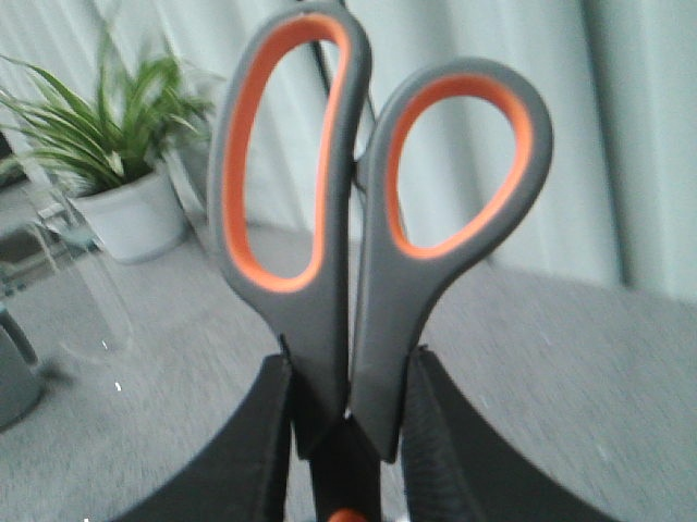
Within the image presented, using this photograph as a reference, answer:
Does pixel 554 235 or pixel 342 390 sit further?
pixel 554 235

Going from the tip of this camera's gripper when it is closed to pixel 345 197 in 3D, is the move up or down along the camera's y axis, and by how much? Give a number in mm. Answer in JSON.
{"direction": "up", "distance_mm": 43}

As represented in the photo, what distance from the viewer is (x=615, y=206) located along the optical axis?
0.534 metres

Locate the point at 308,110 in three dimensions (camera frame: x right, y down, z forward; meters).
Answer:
(-0.061, -0.196, 0.749)

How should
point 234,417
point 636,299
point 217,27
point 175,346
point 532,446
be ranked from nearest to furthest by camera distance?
point 234,417 < point 532,446 < point 636,299 < point 175,346 < point 217,27

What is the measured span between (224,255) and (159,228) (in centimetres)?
89.1

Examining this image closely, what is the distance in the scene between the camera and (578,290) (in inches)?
21.66

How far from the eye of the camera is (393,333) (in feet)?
0.363

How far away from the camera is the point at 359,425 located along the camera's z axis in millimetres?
110

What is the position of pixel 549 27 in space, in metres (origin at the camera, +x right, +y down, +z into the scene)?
(0.171, -0.193, 0.467)

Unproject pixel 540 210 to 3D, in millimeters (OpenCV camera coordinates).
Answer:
(198, -41, 562)

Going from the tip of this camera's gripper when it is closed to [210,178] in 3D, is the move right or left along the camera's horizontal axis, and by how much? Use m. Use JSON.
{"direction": "left", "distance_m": 0.032}

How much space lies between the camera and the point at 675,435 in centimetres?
36.8

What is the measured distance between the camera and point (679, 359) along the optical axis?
431 millimetres

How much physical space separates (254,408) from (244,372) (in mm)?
494

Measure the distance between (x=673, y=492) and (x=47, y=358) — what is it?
2.360ft

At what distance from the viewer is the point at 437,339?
53.5 cm

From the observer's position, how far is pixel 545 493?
0.065m

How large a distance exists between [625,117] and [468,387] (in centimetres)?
28.6

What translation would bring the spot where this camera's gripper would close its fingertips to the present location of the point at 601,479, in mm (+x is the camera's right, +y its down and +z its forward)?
(163, 119, 236)

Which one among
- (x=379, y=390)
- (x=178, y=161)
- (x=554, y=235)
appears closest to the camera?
(x=379, y=390)

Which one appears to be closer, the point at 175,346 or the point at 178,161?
the point at 175,346

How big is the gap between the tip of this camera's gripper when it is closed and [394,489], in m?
0.307

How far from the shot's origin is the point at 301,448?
0.107m

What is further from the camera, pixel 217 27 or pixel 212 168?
pixel 217 27

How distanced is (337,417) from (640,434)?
1.147 feet

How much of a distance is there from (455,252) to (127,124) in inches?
35.52
